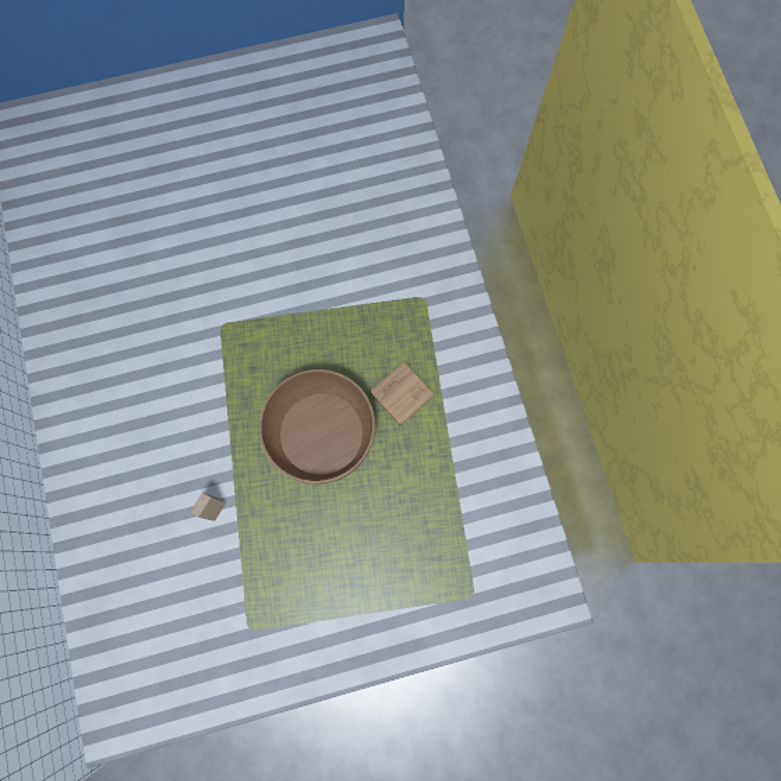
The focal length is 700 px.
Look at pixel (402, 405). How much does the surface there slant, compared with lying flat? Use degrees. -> 0
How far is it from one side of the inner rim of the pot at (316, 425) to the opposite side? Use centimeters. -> 15.0
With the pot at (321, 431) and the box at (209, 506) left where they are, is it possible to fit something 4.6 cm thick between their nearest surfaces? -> Yes.
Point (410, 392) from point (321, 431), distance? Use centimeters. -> 14.0
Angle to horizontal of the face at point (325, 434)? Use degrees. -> 0
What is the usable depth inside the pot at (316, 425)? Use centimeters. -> 6.3
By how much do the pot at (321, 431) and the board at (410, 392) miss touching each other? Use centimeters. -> 2.4
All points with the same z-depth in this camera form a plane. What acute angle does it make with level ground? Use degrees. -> 14
